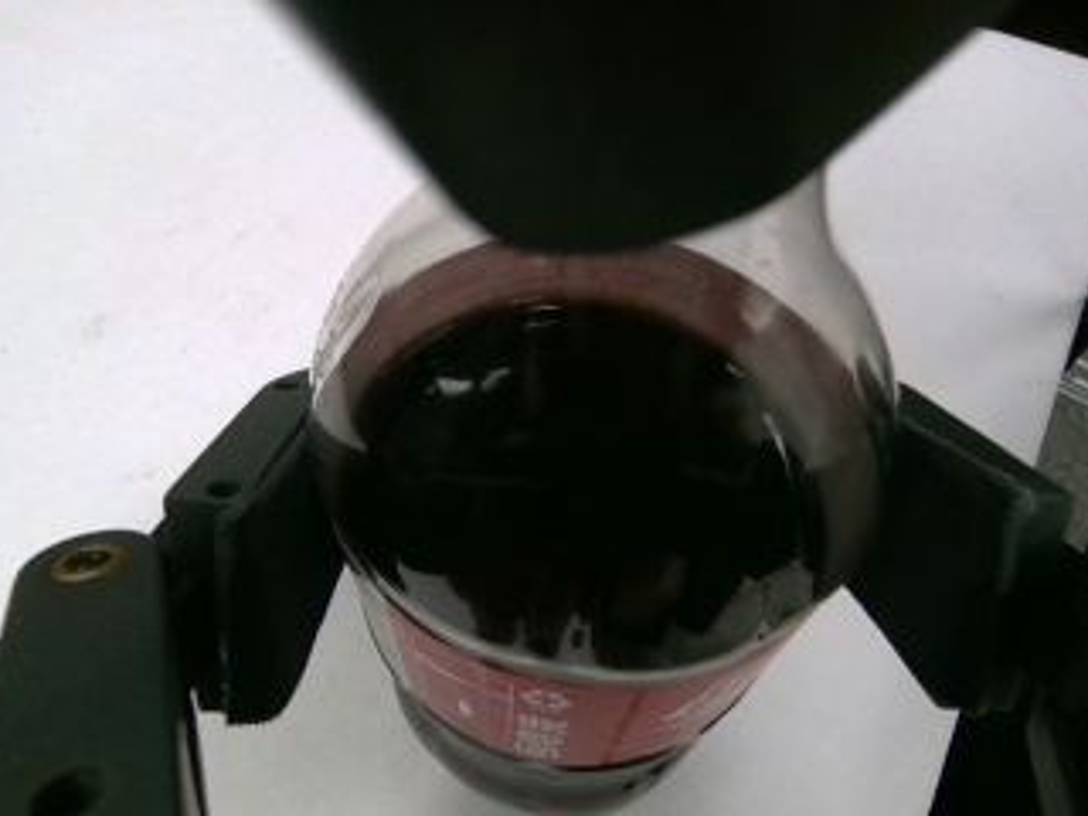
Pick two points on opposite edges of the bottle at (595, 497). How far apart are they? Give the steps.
True size ≈ 6.0 cm
Opposite edges: (326, 507), (877, 488)
Apparent size = √((877 - 326)² + (507 - 488)²) = 551 px
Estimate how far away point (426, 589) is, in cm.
7.3
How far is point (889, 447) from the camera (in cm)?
8.5
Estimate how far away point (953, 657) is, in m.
0.082
